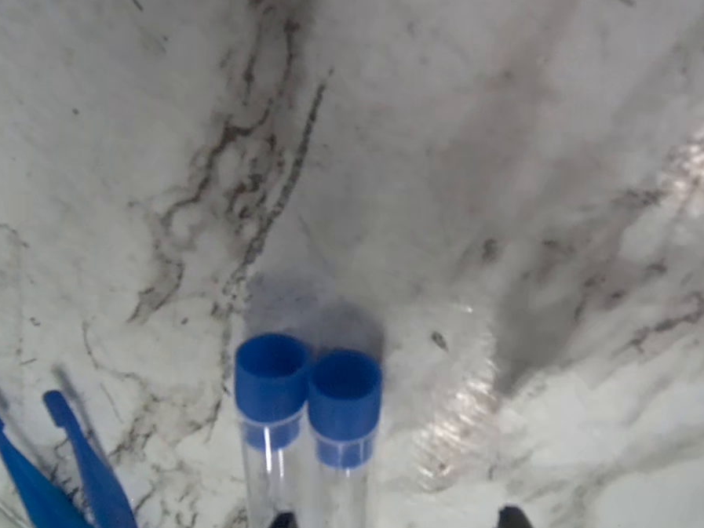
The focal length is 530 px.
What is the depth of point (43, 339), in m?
0.128
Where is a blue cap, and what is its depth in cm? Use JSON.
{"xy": [344, 376], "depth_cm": 10.7}
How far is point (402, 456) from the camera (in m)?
0.122
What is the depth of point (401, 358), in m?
0.111
